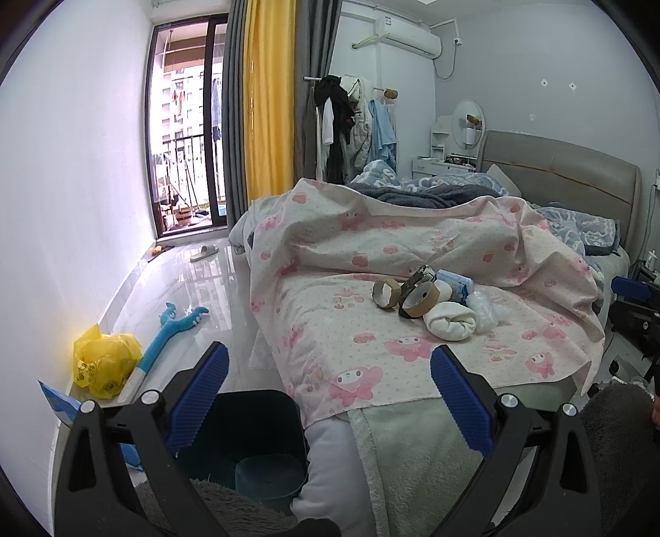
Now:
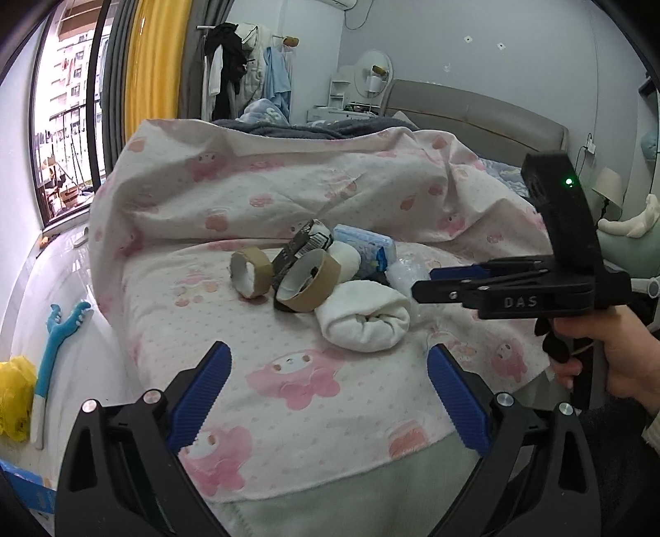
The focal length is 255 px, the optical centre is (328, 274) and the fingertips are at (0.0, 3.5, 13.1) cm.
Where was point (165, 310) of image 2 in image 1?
[326, 310]
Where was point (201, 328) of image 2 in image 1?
[354, 319]
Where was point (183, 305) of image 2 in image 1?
[340, 308]
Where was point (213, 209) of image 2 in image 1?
[358, 251]
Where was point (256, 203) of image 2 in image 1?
[387, 251]
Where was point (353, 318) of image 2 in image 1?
[444, 319]
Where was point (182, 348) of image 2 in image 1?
[342, 328]
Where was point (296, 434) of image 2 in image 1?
[407, 371]
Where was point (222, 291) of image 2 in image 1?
[366, 302]
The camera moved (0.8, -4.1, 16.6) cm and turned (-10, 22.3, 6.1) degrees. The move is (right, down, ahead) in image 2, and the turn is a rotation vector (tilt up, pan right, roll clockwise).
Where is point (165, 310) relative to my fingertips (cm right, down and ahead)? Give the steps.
In image 1: (326, 310)
Lens distortion: too large to triangulate
Depth ≈ 21.4 cm
Right of the camera ≈ -16.2 cm
Down from the camera ≈ 3.7 cm
Offset = (right, down, depth) - fingertips = (-16.2, 3.7, 21.4) - (0.0, 3.5, 13.1) = (-16.2, 0.2, 8.3) cm
Between the fingers? no
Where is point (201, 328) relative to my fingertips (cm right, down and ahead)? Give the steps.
In image 1: (354, 319)
Lens distortion: too large to triangulate
Depth ≈ 19.7 cm
Right of the camera ≈ -10.9 cm
Down from the camera ≈ 4.7 cm
Offset = (right, down, depth) - fingertips = (-10.9, 4.7, 19.7) - (0.0, 3.5, 13.1) = (-10.9, 1.2, 6.6) cm
Between the fingers? no
